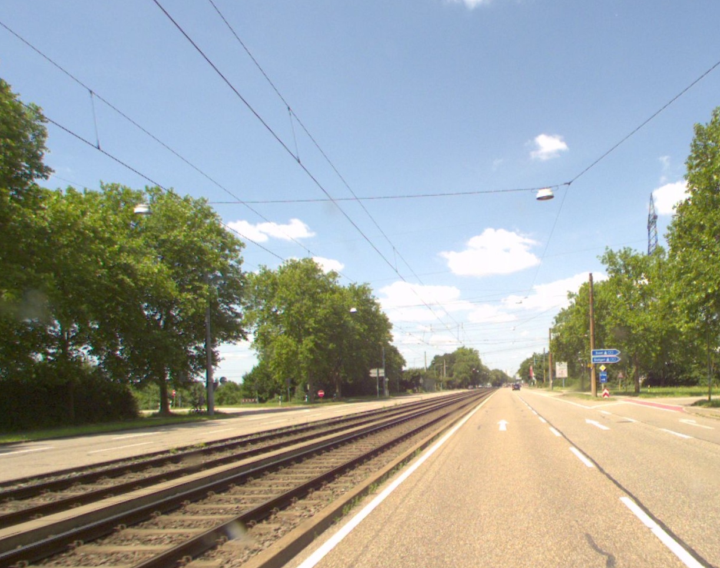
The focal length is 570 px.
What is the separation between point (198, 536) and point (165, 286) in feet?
126

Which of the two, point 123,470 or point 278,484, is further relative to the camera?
point 123,470

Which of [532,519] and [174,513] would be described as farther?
[174,513]

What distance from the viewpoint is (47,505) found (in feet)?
27.5

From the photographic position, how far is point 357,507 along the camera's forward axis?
696 centimetres

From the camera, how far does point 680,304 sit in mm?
27411

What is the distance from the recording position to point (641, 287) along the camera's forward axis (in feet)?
167

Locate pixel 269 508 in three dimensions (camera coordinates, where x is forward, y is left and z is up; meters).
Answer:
(7.25, 1.09, -2.78)

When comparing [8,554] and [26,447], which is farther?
[26,447]

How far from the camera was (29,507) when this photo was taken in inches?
316

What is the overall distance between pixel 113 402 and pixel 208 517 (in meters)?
43.8

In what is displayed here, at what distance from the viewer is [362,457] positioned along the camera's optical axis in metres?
11.7

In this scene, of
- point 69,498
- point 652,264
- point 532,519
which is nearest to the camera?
point 532,519

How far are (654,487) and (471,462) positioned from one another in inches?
154

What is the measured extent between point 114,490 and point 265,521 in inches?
149

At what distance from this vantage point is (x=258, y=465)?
39.5 feet

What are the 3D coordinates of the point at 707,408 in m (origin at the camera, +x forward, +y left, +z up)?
(25.08, -17.33, -5.92)

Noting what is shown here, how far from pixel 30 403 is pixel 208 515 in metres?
36.3

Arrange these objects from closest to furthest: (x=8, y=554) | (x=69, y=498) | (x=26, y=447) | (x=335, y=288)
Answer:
(x=8, y=554)
(x=69, y=498)
(x=26, y=447)
(x=335, y=288)

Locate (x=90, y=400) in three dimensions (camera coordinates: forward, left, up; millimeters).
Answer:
(45533, 18398, -8535)

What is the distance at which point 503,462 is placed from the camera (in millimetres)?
10366

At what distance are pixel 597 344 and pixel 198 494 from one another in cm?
5030

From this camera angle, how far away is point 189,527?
22.6 feet
